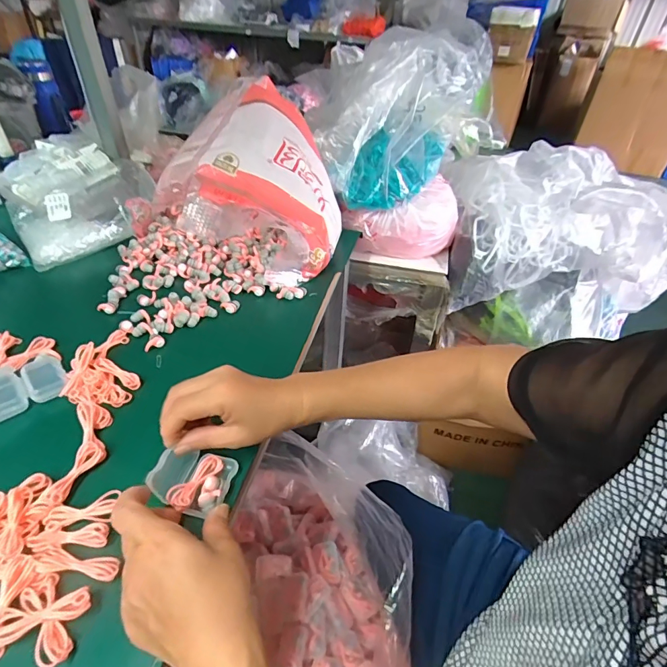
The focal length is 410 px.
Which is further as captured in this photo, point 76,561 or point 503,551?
point 503,551

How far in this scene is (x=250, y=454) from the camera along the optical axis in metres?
0.379

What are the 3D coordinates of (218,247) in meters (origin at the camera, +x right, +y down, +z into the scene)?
(-0.181, -0.137, 0.649)

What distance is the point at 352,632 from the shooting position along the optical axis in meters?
0.559

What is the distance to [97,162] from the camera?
2.430ft

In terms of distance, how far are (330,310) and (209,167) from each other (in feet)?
1.332

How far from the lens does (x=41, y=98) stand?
106.1 centimetres

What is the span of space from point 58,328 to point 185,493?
503 mm

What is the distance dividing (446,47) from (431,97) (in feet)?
0.402

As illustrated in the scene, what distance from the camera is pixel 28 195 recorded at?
67.2 cm

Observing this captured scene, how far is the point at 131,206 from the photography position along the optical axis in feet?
1.995

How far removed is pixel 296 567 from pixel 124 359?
1.266 ft

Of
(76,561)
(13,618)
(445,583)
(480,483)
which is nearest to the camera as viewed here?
(13,618)

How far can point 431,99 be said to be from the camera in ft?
2.496

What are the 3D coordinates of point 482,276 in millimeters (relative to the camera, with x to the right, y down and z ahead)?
(287, -111, 792)

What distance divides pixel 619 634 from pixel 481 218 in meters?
0.721

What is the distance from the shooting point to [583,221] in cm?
76.0

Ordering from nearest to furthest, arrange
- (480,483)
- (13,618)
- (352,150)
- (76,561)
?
(13,618), (76,561), (352,150), (480,483)

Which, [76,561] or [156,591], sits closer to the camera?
[156,591]

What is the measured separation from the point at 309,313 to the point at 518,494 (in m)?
0.805

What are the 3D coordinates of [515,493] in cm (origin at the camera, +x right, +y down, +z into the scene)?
(46.3, 40.9, 104.6)

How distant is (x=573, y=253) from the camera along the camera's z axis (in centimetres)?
78.9

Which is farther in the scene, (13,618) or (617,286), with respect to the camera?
(617,286)
